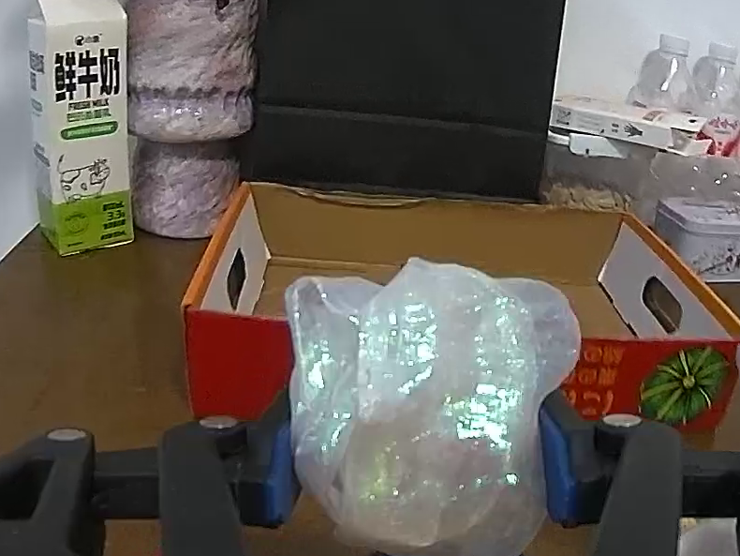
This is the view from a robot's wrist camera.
(1) How much jaw opening does the iridescent plastic bag at (423, 380) require in cm? Answer in a sentence.
Solution: The iridescent plastic bag at (423, 380) is approximately 4.3 centimeters in width.
(2) Out of the milk carton at (80, 58) and the iridescent plastic bag at (423, 380), which one is the farther away? Answer in a sentence.
Solution: Between the milk carton at (80, 58) and the iridescent plastic bag at (423, 380), the object deeper in the scene is the milk carton.
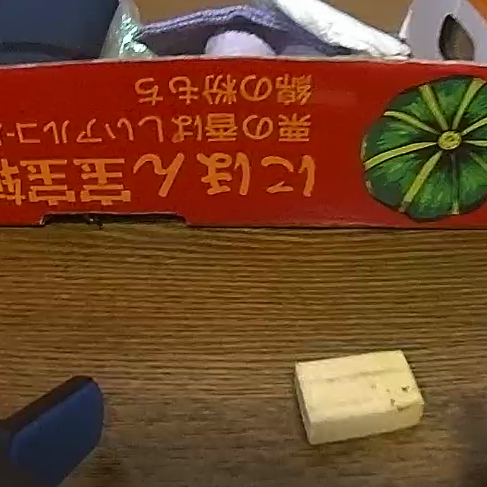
(3) Out of the red cardboard box at (428, 139) and the small pale yellow eraser block at (351, 396), which one is the farther away? Answer in a sentence.
Solution: Between the red cardboard box at (428, 139) and the small pale yellow eraser block at (351, 396), the object deeper in the scene is the red cardboard box.
